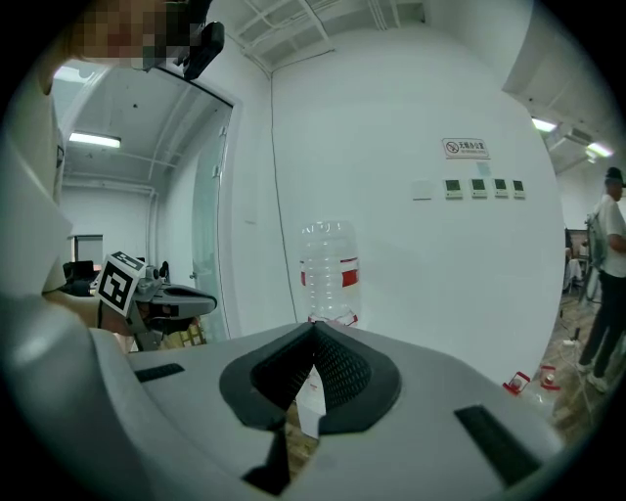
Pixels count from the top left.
**Question:** Find the distance between the bottle seen at (x=331, y=266) and the camera.
1: 24.5 cm
2: 11.4 cm
3: 52.6 cm
**Answer:** 3

**Question:** Find the distance between the spot at pixel (x=386, y=207) and the camera.
1: 133.7 cm
2: 64.2 cm
**Answer:** 2

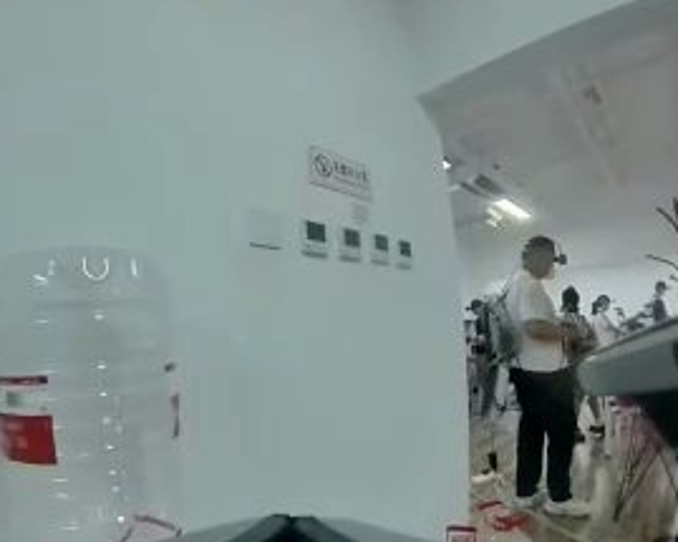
**Question:** Find the distance between the spot at pixel (x=391, y=318) and the camera.
1: 53.7 cm
2: 117.6 cm
**Answer:** 2

**Question:** Find the distance between the bottle seen at (x=84, y=407) and the camera.
1: 34.0 cm
2: 74.1 cm
**Answer:** 1

